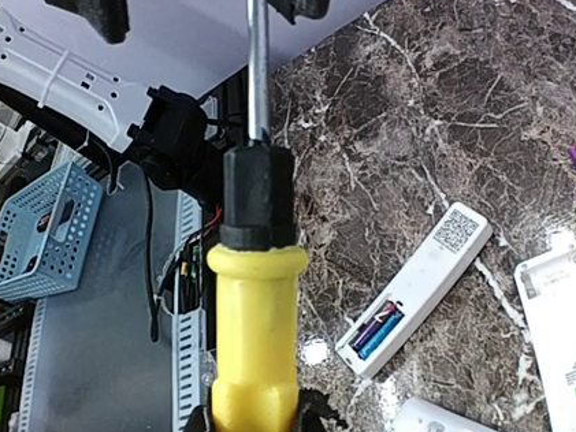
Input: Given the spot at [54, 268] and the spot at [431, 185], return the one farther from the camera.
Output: the spot at [54, 268]
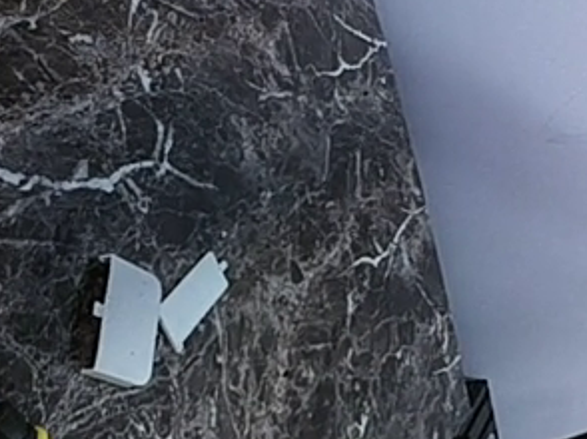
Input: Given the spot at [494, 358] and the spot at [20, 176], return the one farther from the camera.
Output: the spot at [494, 358]
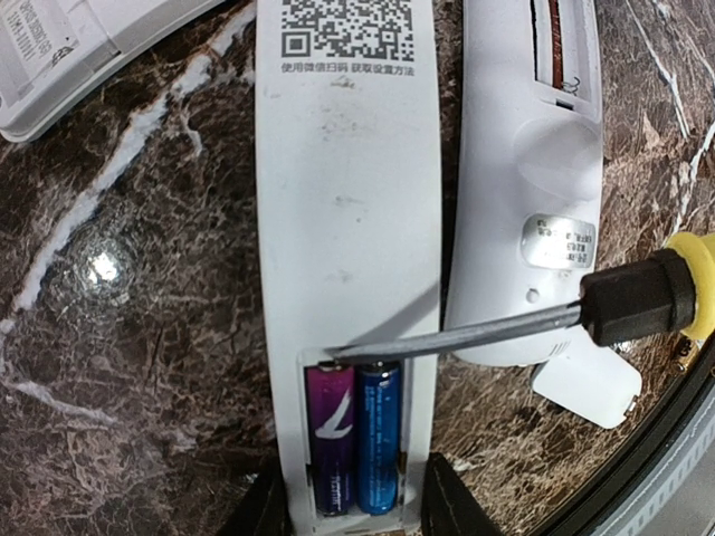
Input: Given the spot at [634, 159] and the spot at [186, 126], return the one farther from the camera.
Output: the spot at [634, 159]
